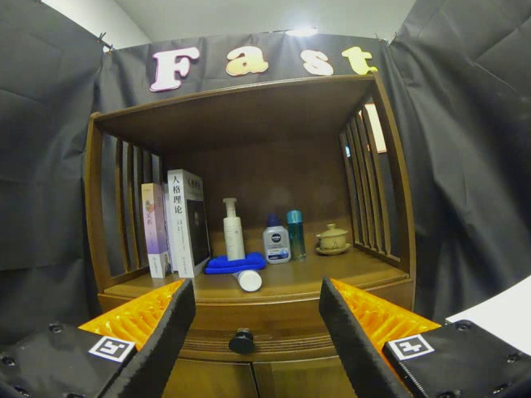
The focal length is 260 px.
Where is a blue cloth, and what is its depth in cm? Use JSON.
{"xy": [253, 261], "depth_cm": 55.1}
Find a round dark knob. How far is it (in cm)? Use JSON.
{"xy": [242, 342], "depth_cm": 30.7}
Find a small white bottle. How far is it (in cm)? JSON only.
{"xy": [275, 235], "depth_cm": 59.7}
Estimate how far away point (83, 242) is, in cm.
82.4
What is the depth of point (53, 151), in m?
0.823
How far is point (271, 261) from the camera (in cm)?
58.7
